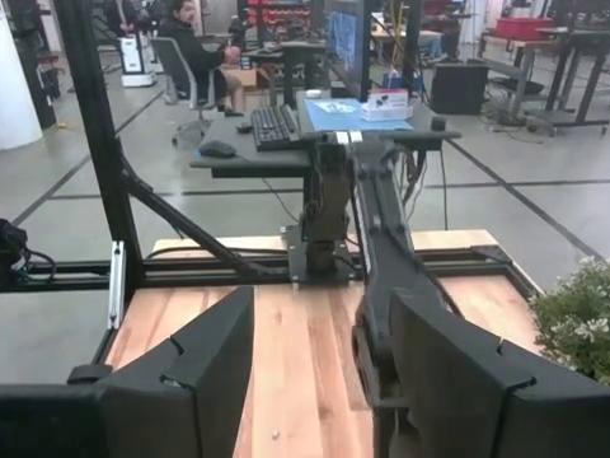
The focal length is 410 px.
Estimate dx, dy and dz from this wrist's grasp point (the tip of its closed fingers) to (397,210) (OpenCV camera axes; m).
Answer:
(0.078, -0.036, 0.268)

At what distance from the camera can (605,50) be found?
171.77 inches

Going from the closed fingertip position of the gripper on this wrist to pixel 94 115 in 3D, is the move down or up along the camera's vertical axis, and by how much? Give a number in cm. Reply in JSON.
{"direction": "up", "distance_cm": 19.4}

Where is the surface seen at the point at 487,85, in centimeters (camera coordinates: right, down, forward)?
(218.9, -172.2, 507.7)

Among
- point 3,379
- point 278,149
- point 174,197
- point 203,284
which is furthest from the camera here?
point 174,197

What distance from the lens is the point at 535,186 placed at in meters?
3.338

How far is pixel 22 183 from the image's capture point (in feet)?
10.733

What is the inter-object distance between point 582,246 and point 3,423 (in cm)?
305.9

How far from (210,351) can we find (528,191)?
3.629m

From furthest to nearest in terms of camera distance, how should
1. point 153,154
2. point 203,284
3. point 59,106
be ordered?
point 59,106 > point 153,154 > point 203,284

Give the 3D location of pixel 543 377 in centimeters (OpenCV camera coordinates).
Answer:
(3.6, 2.2, 6.3)

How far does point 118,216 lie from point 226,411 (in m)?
0.700

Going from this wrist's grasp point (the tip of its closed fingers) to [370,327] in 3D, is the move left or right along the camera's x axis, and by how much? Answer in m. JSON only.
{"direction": "right", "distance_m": 0.044}

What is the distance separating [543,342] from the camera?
527mm

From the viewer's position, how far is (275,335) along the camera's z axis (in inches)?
26.80

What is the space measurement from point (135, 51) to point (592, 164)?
4928mm

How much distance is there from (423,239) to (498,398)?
904 millimetres

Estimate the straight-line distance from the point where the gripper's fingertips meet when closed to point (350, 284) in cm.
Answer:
70.6

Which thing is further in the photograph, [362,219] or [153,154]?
[153,154]

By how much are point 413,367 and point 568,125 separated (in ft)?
16.922

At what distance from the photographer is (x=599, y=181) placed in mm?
3401

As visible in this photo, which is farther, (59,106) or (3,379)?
(59,106)

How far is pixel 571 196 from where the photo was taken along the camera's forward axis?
3.175 meters

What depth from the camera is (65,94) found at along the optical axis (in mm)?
5093

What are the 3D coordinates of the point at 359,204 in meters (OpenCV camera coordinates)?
(0.049, -0.023, 0.384)

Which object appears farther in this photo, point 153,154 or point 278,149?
point 153,154

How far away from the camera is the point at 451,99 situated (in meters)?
4.967
